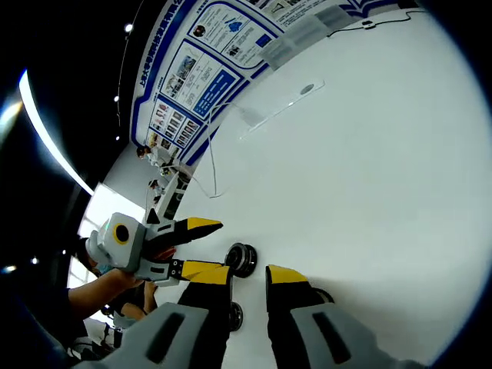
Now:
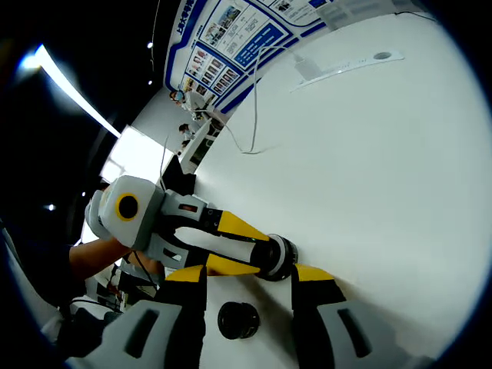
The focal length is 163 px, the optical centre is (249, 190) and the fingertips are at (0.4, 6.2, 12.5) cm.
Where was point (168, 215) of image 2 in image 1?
[151, 239]
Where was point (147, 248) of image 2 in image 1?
[137, 269]
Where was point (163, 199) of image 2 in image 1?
[145, 231]
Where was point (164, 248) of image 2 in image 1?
[151, 267]
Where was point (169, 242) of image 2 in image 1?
[154, 262]
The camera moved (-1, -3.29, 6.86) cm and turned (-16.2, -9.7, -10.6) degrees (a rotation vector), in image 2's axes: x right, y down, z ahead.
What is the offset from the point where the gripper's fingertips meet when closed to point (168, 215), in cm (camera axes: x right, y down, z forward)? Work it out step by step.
Same point in image 1: (151, 239)
Lens distortion: too large to triangulate
Estimated depth ≈ 15.5 cm
Right of the camera ≈ -8.4 cm
Down from the camera ≈ 2.6 cm
Offset = (right, down, depth) - fingertips = (-8.4, 2.6, 15.5) - (0.4, 6.2, 12.5) = (-8.8, -3.6, 3.0) cm
Would the fingertips close on that exact spot? no
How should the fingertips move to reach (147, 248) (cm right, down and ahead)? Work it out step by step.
Same point in image 1: (137, 269)
Lens distortion: too large to triangulate
Estimated depth ≈ 14.2 cm
Right of the camera ≈ -10.9 cm
Down from the camera ≈ 6.2 cm
Offset = (right, down, depth) - fingertips = (-10.9, 6.2, 14.2) - (0.4, 6.2, 12.5) = (-11.3, 0.0, 1.7) cm
Would the fingertips close on that exact spot? no
